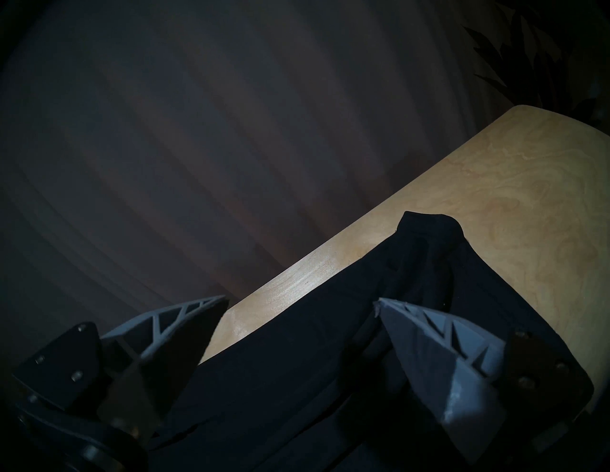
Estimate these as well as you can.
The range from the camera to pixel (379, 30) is 60.5 centimeters.
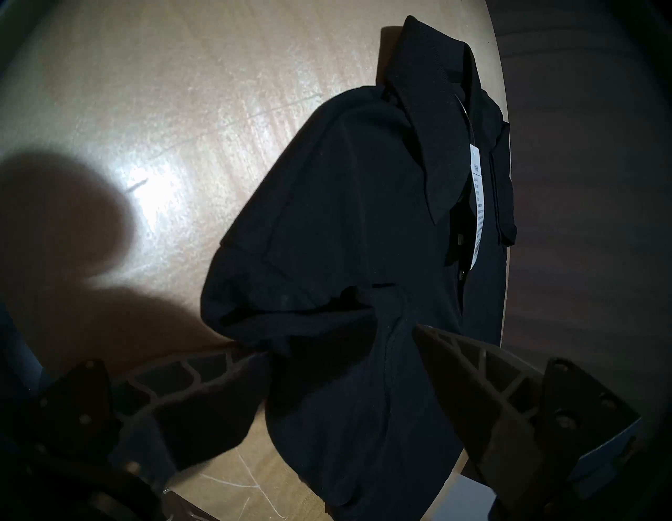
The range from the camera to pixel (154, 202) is 7.2 centimeters.
